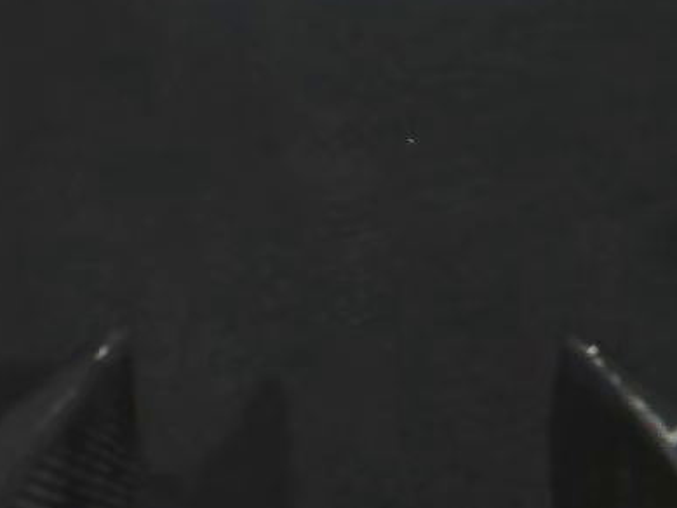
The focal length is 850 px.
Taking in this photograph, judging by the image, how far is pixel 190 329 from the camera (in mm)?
275

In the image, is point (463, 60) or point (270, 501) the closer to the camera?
point (270, 501)

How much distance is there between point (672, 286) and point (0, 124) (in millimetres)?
240

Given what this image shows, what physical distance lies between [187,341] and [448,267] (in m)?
0.088

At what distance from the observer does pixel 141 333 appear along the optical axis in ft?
0.902

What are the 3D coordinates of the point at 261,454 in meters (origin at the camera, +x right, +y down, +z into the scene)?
(-0.023, 0.059, 0.260)

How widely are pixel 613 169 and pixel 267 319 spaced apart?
0.435 feet

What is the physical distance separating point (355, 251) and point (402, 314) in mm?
27

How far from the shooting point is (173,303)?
27.9 centimetres

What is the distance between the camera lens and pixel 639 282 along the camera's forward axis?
0.931 feet

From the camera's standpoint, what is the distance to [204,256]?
0.286m

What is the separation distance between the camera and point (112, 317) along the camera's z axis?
0.909 feet

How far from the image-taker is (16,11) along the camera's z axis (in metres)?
0.332

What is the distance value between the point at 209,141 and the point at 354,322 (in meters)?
0.086

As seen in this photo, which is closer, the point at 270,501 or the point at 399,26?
the point at 270,501

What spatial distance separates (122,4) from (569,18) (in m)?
0.177

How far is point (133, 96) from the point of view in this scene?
31.4cm

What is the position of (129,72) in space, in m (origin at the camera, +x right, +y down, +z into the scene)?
(-0.079, -0.069, 0.319)

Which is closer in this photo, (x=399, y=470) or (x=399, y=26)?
(x=399, y=470)

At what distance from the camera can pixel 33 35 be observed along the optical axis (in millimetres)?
326

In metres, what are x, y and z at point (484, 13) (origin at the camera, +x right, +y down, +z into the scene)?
(0.058, -0.095, 0.333)
